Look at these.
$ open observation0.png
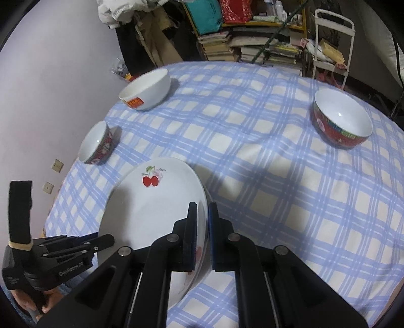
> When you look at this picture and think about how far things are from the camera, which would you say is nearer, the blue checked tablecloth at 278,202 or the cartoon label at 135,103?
The blue checked tablecloth.
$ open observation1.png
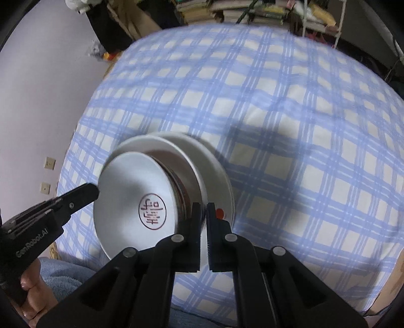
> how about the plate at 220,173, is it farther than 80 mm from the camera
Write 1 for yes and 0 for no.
1
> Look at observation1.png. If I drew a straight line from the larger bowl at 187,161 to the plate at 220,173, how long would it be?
About 42 mm.
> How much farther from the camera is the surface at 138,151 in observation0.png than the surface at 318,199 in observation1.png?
137 mm.
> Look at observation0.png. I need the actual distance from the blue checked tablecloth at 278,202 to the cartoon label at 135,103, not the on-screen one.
About 329 mm.
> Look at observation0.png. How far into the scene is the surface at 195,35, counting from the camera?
About 787 mm.
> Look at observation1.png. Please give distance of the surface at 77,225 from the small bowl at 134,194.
About 266 mm.
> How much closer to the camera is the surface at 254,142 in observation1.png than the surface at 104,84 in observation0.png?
718 mm.
